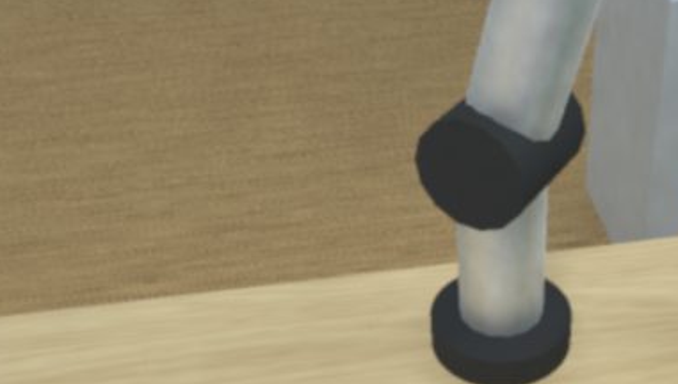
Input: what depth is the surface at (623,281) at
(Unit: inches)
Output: 32 in
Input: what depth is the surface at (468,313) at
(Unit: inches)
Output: 28 in
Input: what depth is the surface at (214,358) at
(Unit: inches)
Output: 31 in
